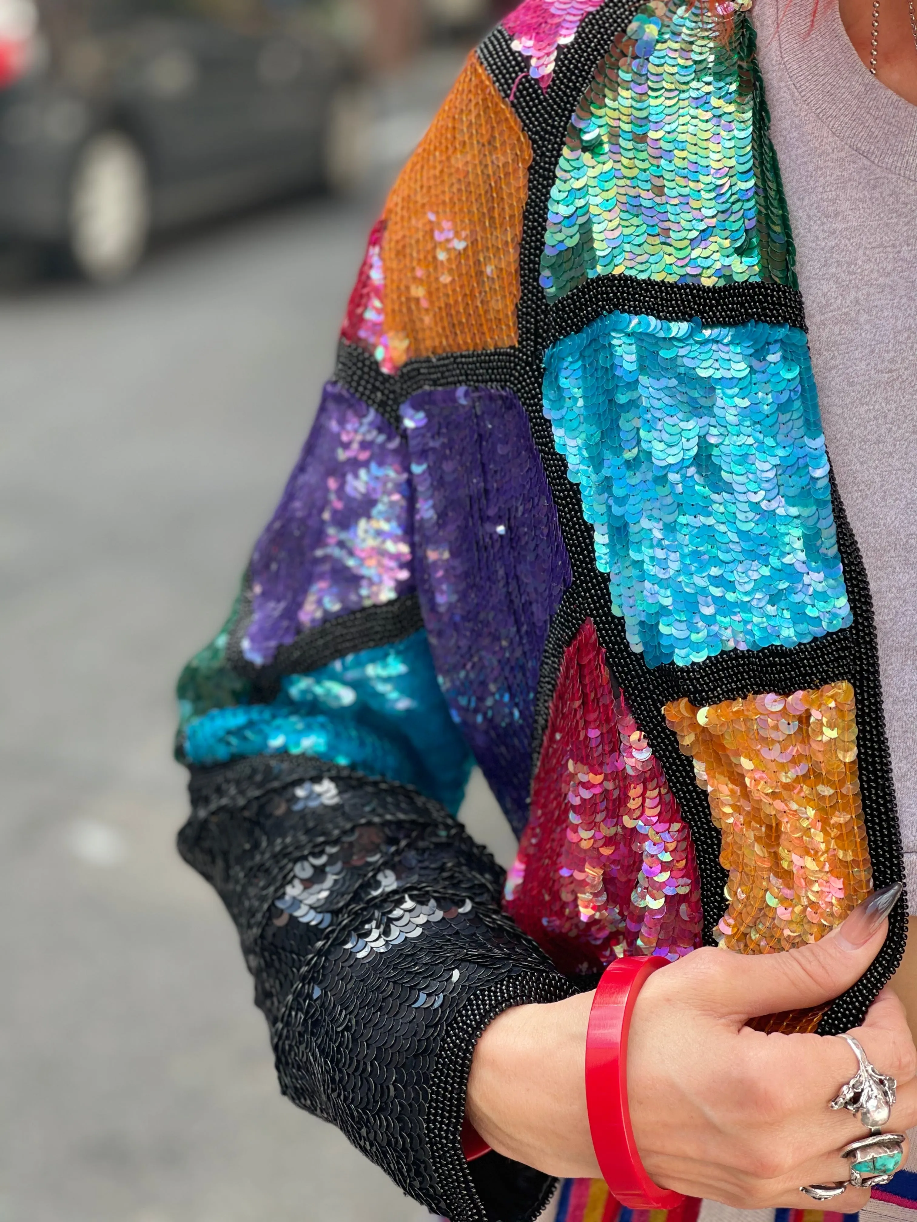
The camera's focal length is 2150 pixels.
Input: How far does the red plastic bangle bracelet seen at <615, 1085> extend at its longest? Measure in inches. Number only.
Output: 2.9
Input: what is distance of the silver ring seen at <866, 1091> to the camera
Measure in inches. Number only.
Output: 24.8
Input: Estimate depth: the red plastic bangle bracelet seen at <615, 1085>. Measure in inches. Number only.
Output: 25.0
